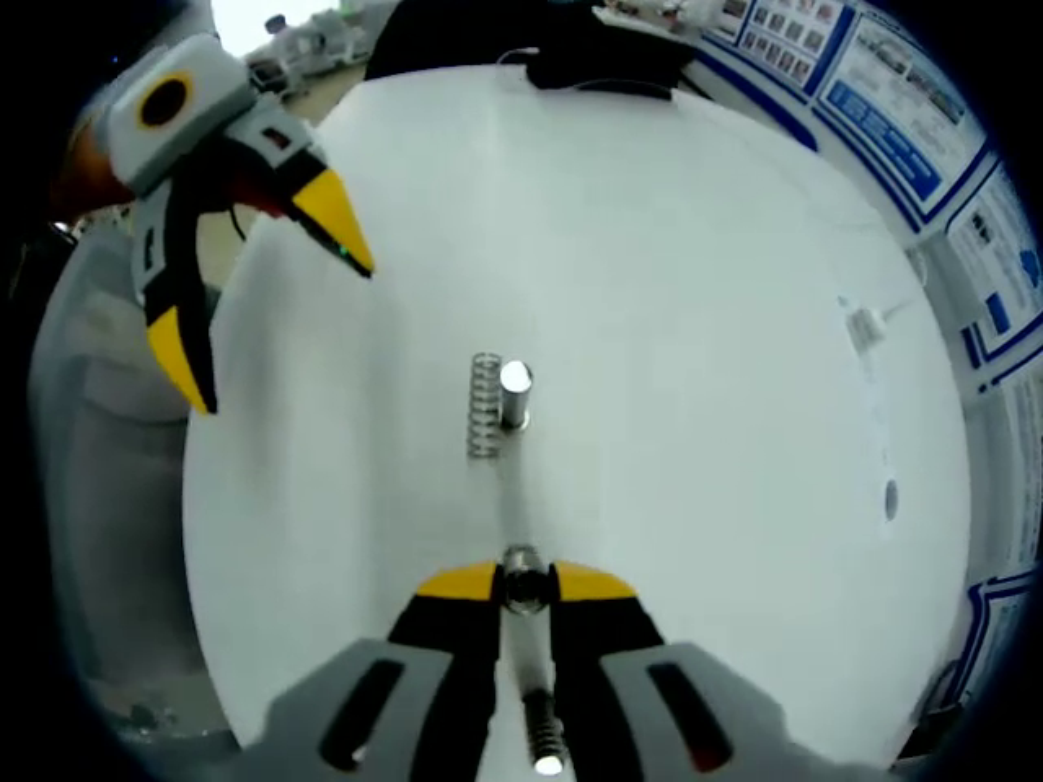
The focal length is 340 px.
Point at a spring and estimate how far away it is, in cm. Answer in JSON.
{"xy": [483, 403], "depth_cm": 17.5}
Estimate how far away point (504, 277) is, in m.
0.202
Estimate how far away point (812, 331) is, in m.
0.216
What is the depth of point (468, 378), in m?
0.180
